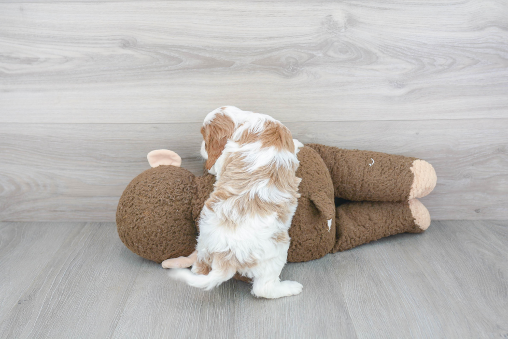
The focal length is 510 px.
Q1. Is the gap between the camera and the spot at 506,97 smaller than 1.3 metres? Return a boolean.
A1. true

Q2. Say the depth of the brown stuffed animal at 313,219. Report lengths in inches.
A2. 32.5 inches

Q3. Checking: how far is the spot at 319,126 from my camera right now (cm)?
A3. 91.5 centimetres

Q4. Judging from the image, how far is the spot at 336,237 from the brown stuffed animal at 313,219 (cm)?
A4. 8.0 centimetres

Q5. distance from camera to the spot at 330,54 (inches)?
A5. 34.6 inches

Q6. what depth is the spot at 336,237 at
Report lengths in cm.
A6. 87.8 centimetres

